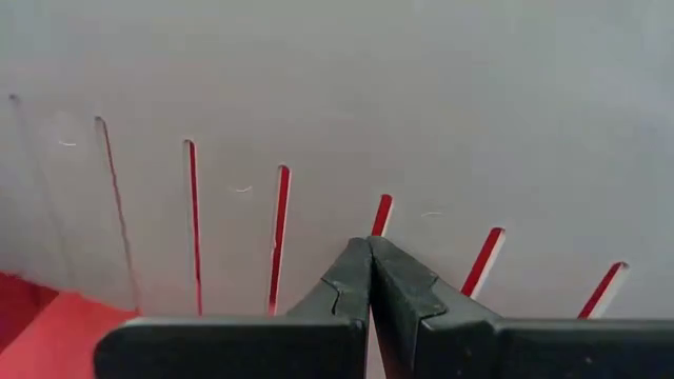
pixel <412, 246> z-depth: 13 centimetres
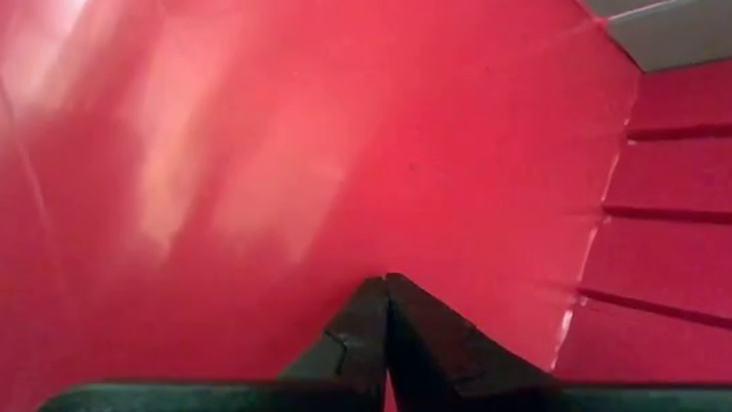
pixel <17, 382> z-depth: 7 centimetres
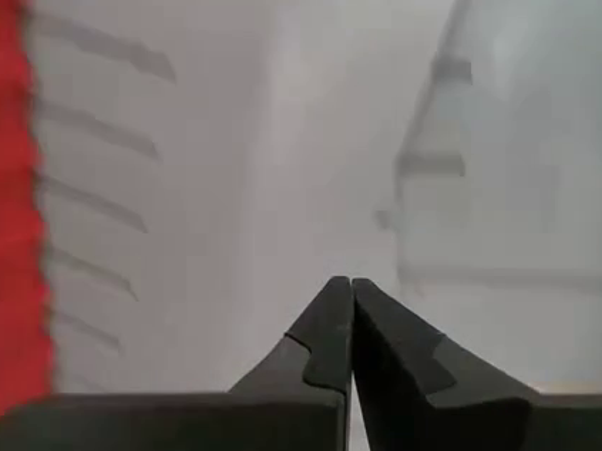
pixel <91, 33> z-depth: 17 centimetres
